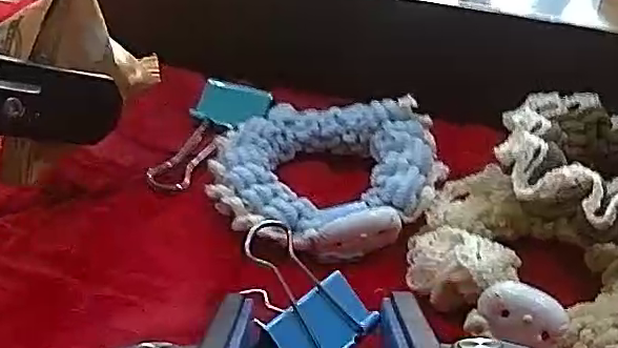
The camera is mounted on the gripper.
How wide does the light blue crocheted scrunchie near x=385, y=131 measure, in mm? Looks like 66 mm.
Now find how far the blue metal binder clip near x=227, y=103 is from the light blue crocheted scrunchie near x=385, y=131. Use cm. Just about 6.3 cm.
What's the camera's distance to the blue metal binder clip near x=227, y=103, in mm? The blue metal binder clip near x=227, y=103 sits about 260 mm away.
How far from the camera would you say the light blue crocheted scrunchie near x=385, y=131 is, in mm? It's 221 mm away.
